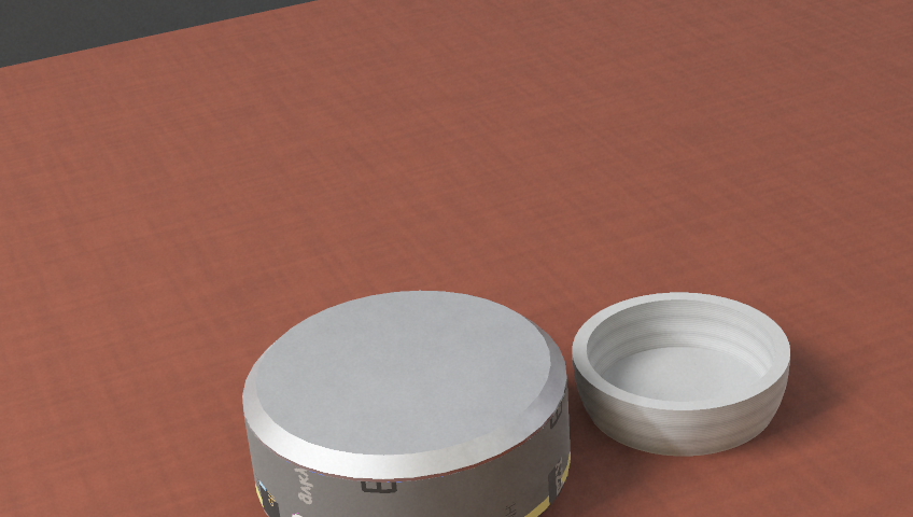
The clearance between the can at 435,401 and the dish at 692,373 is 8 millimetres.
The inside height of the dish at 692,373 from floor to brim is 15 millimetres.
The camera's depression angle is 29°.
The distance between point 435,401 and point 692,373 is 96 millimetres.
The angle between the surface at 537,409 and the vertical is 45°.
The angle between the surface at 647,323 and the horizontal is 83°.
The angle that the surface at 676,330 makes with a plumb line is 12°.
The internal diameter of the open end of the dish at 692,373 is 52 millimetres.
